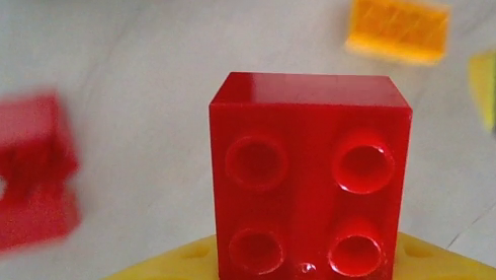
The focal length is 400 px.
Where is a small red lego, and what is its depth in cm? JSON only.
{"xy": [27, 136], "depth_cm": 17.2}
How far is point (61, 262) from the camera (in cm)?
19.7
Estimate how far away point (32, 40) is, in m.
0.199
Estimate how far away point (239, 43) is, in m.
0.229
